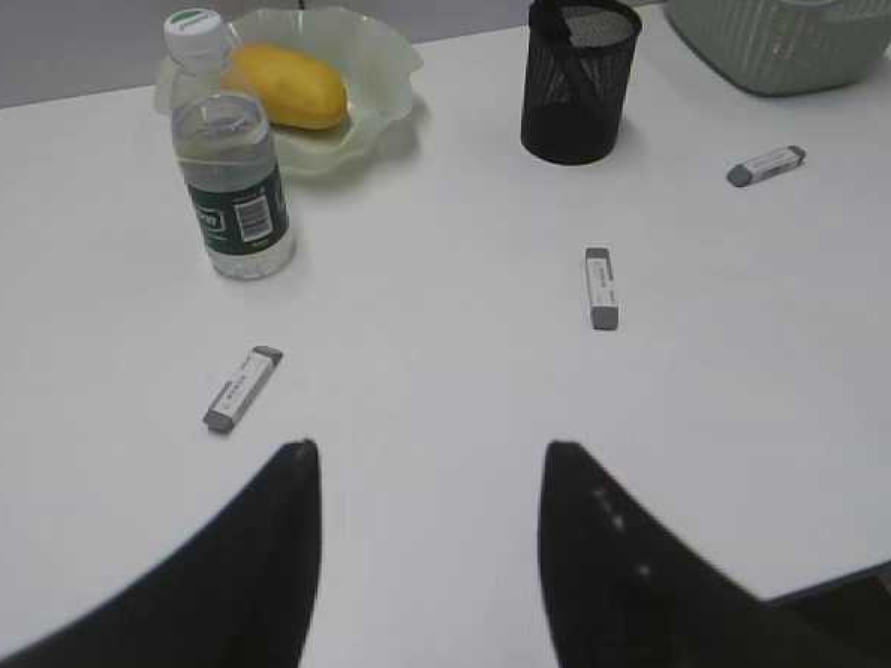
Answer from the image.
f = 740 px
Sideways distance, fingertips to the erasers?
10.3 cm to the left.

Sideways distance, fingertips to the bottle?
11.2 cm to the left.

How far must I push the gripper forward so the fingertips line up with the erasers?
Close to 28.1 cm.

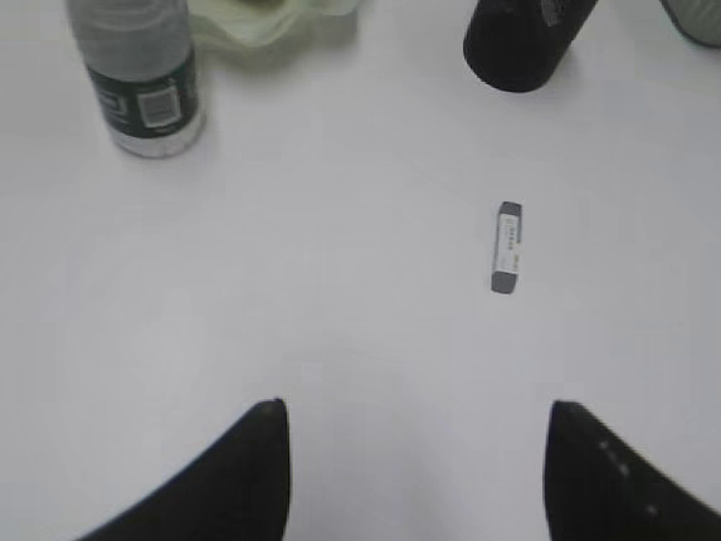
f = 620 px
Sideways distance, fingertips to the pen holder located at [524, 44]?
8.2 cm to the right.

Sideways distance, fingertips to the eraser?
6.7 cm to the right.

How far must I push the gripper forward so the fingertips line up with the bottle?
Close to 23.9 cm.

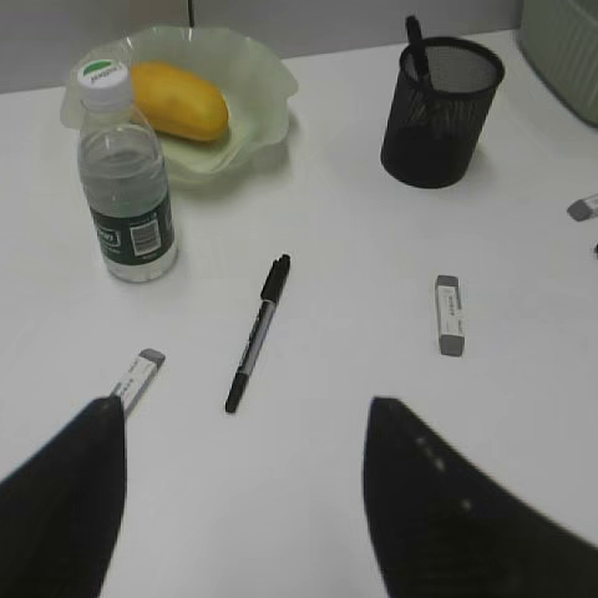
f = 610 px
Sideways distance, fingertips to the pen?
1.7 cm to the right.

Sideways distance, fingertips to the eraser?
6.6 cm to the left.

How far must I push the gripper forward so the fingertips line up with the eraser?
Close to 26.1 cm.

